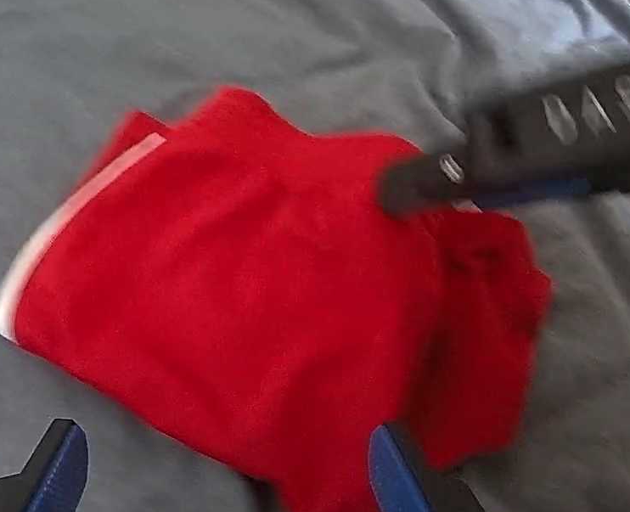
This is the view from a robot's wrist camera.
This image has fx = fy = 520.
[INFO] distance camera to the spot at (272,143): 0.210 meters
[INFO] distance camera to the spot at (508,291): 0.189 meters
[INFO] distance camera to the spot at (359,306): 0.160 meters
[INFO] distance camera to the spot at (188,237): 0.187 meters
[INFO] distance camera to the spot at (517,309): 0.188 meters
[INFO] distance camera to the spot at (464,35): 0.335 meters
